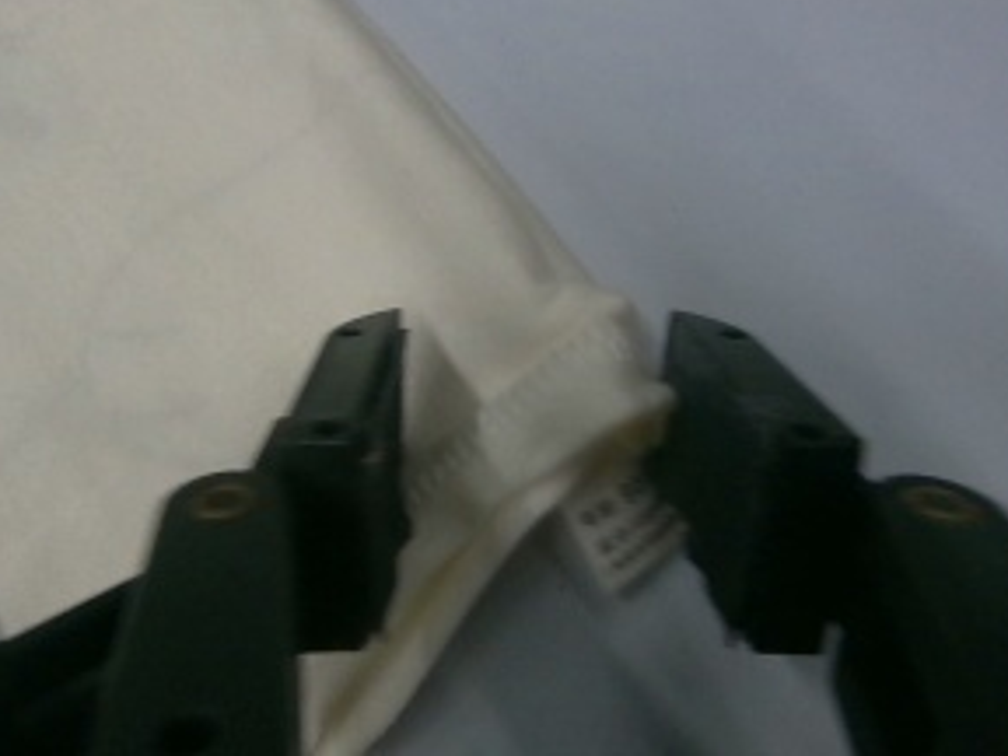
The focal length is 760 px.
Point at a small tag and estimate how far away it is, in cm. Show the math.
Location: (624, 526)
Edges: (591, 479), (651, 570)
Size in the image = sqrt((651 - 591)^2 + (570 - 479)^2) = 109 px
True size: about 1.2 cm
Distance from the camera = focal length * true size / size in the image = 760 * 1.2 / 109 = 8.4 cm
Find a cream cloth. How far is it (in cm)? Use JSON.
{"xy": [89, 166], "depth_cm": 13.4}
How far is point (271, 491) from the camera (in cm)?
6.9
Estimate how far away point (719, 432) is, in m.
0.076
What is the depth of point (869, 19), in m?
0.132
